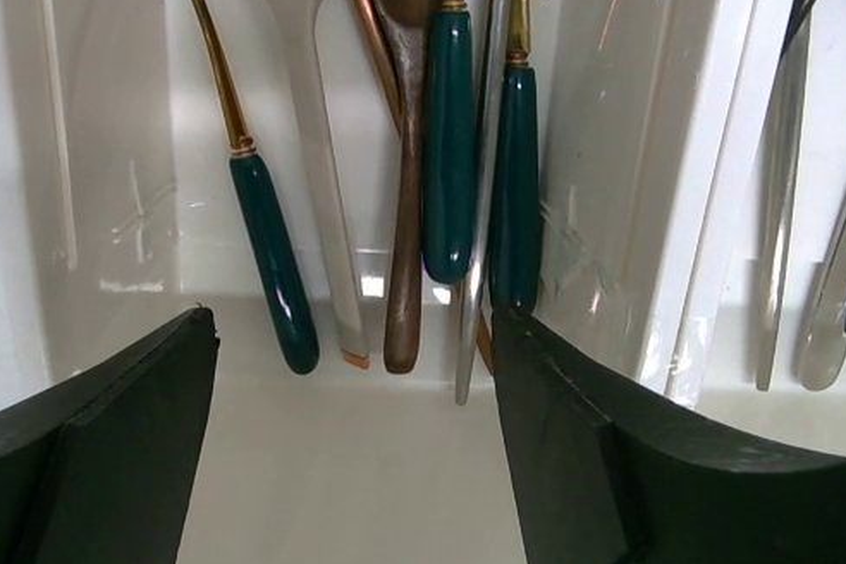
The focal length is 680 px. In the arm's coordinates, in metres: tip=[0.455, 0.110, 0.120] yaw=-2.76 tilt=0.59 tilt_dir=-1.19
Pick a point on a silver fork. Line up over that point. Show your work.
Silver fork: pixel (829, 325)
Going straight down, the gripper lands at: (361, 219)
Gap right in the picture ≈ 0.167 m
Gap up in the picture ≈ -0.041 m
Picture right, in the arm's axes = (cos(yaw), sin(yaw)) = (cos(-2.76), sin(-2.76)) = (-0.928, -0.372)
Picture up, in the arm's axes = (-sin(yaw), cos(yaw)) = (0.372, -0.928)
Move = gap right × picture right + gap up × picture up = 0.167 × (-0.928, -0.372) + (-0.041) × (0.372, -0.928) = (-0.170, -0.024) m
Target = tip + move = (0.455, 0.110) + (-0.170, -0.024) = (0.285, 0.086) m
Length of the move = √((-0.170)² + (-0.024)²) = 0.172 m
Already lined up (within 0.02 m)? 0.172 ≥ 0.02, so no
